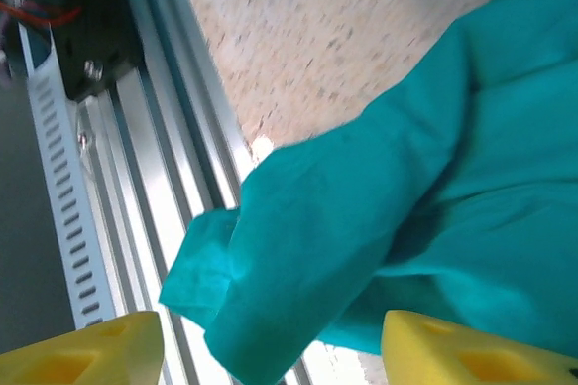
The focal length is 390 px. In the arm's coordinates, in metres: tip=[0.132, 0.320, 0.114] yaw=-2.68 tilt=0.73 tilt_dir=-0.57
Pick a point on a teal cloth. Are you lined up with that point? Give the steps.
Teal cloth: pixel (463, 192)
Going straight down, the gripper lands at: (310, 311)
Offset right in the picture ≈ 0.046 m
Offset up in the picture ≈ 0.039 m
Picture right, in the arm's axes = (cos(yaw), sin(yaw)) = (cos(-2.68), sin(-2.68)) = (-0.895, -0.445)
Picture up, in the arm's axes = (-sin(yaw), cos(yaw)) = (0.445, -0.895)
Move = offset right × picture right + offset up × picture up = 0.046 × (-0.895, -0.445) + 0.039 × (0.445, -0.895) = (-0.024, -0.055) m
New position = tip + move = (0.132, 0.320) + (-0.024, -0.055) = (0.108, 0.265) m
Distance to move = √((-0.024)² + (-0.055)²) = 0.060 m
Lined up (within 0.02 m)? 0.060 ≥ 0.02, so no
